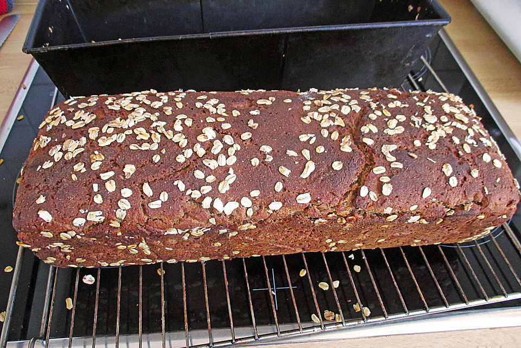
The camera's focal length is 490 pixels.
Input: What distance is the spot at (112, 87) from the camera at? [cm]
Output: I'd say 38.7 centimeters.
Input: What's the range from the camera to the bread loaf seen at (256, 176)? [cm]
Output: 29.2 centimeters or so.
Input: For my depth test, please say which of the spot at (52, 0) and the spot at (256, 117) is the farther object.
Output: I think the spot at (52, 0).
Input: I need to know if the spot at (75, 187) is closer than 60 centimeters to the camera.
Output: Yes.
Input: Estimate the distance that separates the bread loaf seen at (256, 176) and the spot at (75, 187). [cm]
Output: Looks like 10.7 centimeters.
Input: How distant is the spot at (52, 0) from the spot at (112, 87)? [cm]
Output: I get 8.2 centimeters.
